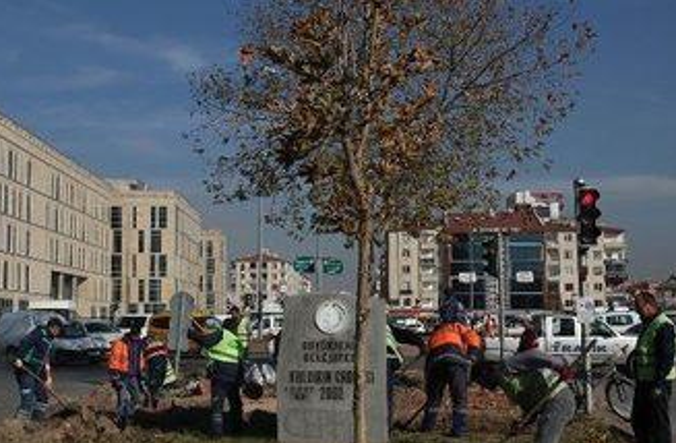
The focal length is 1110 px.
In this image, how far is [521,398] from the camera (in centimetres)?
912

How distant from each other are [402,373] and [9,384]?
9.49m

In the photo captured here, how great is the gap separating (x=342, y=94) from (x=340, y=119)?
6.0 inches

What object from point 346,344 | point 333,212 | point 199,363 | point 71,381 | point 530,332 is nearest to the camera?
point 333,212

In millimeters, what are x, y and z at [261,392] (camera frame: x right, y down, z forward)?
(-1178, 2621, 17032)

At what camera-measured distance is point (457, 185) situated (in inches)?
776

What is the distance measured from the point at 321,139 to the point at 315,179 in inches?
11.1

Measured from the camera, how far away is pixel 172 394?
65.0 feet

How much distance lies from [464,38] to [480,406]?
5924mm

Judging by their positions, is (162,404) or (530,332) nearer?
(530,332)

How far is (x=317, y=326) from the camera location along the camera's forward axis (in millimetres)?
12436

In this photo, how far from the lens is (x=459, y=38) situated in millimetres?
18203

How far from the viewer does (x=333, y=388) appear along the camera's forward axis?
486 inches

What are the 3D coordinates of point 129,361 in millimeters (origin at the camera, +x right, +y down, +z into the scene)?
(-2950, 1971, 15573)

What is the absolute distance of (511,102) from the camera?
62.3ft

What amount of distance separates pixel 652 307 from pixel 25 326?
32045 millimetres

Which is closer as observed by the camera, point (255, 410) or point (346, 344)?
point (346, 344)

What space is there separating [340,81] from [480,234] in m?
20.7

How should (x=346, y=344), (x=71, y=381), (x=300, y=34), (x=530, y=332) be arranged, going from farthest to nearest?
(x=71, y=381) > (x=346, y=344) > (x=530, y=332) > (x=300, y=34)

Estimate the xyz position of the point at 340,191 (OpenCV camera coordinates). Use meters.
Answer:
(0.01, -0.18, 6.88)

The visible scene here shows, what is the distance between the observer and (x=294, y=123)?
592 centimetres

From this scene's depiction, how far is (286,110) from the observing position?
6.10 meters

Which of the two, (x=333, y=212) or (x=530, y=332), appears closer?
(x=333, y=212)
